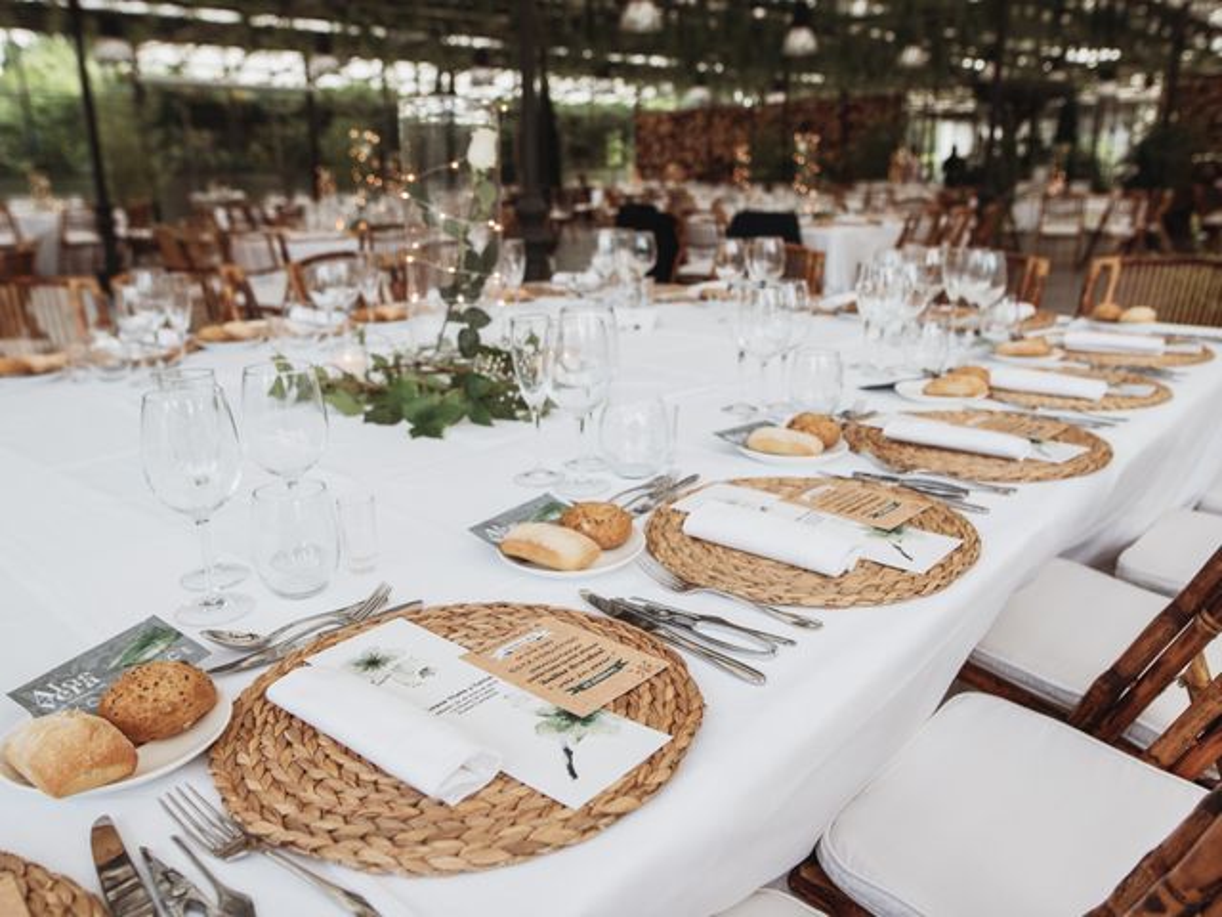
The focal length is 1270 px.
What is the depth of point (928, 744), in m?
1.37
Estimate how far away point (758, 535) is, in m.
1.24
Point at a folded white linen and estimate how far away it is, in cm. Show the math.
Position in the image: (388, 732)
Edge pixels: (279, 679), (487, 782)
Size in pixels = √((487 − 279)² + (782 − 679)²) = 232 px
Actual size ≈ 16.6 cm
Depth = focal length × actual size / size in pixels = 1270 × 16.6 / 232 = 90.9 cm
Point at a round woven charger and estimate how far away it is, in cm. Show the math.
Position in the image: (411, 822)
Edge pixels: (224, 799), (697, 726)
Size in pixels = √((697 − 224)² + (799 − 726)²) = 479 px
Actual size ≈ 32.9 cm
Depth = focal length × actual size / size in pixels = 1270 × 32.9 / 479 = 87.2 cm
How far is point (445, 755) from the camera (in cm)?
87.9
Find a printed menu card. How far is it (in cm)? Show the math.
Position in the image: (497, 711)
Edge pixels: (333, 646), (627, 772)
Size in pixels = √((627 − 333)² + (772 − 646)²) = 320 px
Actual size ≈ 24.0 cm
Depth = focal length × actual size / size in pixels = 1270 × 24.0 / 320 = 95.2 cm
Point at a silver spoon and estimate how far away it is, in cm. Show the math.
Position in the image: (291, 625)
Edge pixels: (205, 639), (388, 595)
Size in pixels = √((388 − 205)² + (639 − 595)²) = 188 px
Actual size ≈ 16.1 cm
Depth = focal length × actual size / size in pixels = 1270 × 16.1 / 188 = 108.8 cm
